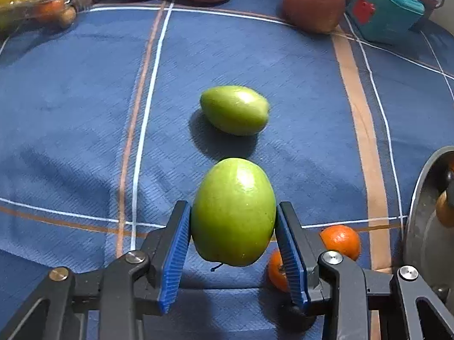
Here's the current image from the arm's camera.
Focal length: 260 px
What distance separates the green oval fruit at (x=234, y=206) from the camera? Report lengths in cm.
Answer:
Around 10.2 cm.
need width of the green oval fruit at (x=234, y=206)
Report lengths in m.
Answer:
My estimate is 0.036 m.
